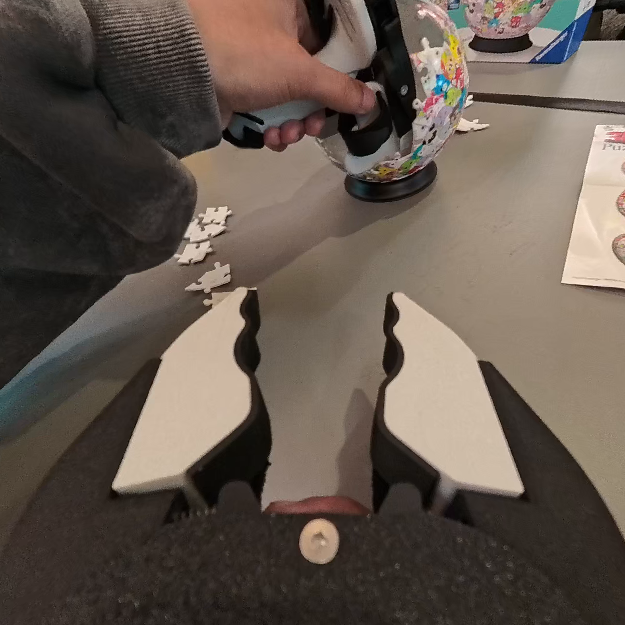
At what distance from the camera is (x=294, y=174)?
0.377 meters

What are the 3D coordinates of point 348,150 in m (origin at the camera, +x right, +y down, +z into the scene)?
(0.029, -0.128, 0.255)

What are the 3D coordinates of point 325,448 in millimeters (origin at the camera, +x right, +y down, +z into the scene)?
(8, 76, 177)

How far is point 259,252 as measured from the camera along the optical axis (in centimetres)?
30.2

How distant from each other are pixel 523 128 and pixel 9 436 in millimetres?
522

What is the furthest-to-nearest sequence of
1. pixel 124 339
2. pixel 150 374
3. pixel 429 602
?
pixel 124 339 → pixel 150 374 → pixel 429 602

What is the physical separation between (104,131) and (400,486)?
18.7cm

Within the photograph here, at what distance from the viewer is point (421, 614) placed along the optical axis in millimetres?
41

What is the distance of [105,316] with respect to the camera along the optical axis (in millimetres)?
299

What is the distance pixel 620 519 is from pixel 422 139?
0.251 m

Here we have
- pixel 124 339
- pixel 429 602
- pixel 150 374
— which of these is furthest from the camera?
pixel 124 339

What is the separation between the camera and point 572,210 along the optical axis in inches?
9.42

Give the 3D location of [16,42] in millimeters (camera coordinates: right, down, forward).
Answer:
(-110, -101, 126)

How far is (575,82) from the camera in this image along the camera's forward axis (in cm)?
35.1

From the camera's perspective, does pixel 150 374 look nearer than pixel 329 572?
No

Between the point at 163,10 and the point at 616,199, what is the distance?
31.0 cm

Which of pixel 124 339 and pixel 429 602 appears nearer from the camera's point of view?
pixel 429 602

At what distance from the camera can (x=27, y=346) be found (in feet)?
0.697

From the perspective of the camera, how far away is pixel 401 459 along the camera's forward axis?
67 mm

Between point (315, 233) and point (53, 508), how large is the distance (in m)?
0.270

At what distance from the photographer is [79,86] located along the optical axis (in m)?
0.146

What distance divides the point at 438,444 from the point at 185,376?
6.4cm

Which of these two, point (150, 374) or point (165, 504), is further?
point (150, 374)
